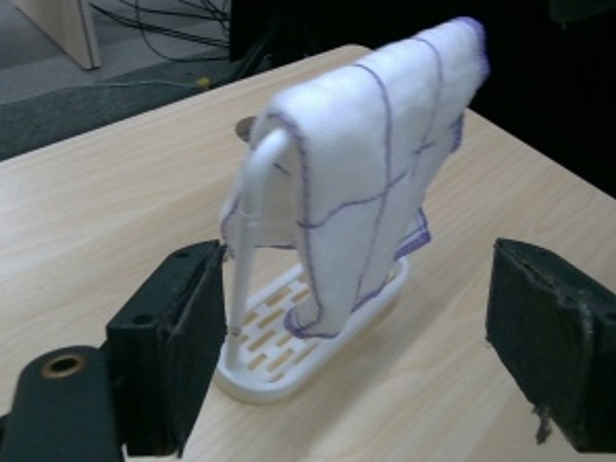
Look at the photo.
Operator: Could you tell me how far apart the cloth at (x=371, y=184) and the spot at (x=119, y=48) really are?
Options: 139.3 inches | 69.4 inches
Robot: 69.4 inches
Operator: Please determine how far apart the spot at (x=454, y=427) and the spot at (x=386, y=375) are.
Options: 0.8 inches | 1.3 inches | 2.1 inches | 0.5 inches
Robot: 2.1 inches
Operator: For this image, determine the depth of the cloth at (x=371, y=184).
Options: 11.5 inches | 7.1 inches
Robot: 7.1 inches
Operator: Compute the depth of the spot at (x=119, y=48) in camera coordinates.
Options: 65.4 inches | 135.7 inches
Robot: 65.4 inches
